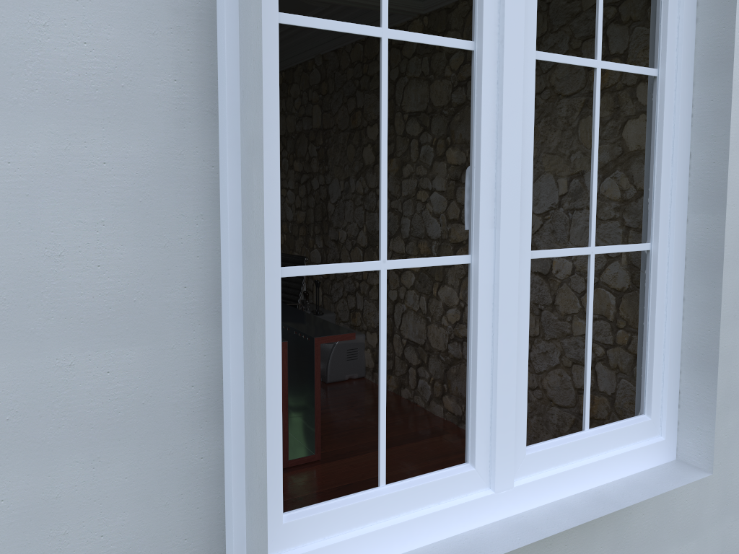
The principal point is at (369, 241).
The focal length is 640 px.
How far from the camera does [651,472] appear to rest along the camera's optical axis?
2041 millimetres

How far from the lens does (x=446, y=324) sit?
4338 millimetres

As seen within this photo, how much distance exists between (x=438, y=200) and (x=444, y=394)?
132cm

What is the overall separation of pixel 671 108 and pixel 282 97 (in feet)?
16.6

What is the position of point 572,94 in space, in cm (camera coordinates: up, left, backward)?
(76, -106, -333)

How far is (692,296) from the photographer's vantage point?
2.07 m

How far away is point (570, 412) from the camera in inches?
135

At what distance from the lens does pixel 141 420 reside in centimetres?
137

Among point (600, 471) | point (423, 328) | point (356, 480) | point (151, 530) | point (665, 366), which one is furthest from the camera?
point (423, 328)

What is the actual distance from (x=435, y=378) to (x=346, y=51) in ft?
9.18

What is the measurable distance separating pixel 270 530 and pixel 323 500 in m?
1.96

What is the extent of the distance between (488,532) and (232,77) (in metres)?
1.31

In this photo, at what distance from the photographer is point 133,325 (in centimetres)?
135

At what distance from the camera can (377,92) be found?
4980 millimetres

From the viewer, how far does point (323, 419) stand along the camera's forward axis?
4.38m

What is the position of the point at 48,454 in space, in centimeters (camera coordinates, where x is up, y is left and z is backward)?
(-43, 65, -129)

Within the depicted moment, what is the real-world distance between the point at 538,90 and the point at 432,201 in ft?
3.79

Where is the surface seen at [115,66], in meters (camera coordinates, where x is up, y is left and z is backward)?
(0.36, 0.51, -1.30)

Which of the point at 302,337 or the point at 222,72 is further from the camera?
the point at 302,337

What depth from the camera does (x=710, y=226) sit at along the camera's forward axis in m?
2.00

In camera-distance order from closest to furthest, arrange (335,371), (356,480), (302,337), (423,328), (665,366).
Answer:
(665,366) → (356,480) → (302,337) → (423,328) → (335,371)

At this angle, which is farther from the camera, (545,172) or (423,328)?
(423,328)

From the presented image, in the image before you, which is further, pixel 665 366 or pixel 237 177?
pixel 665 366
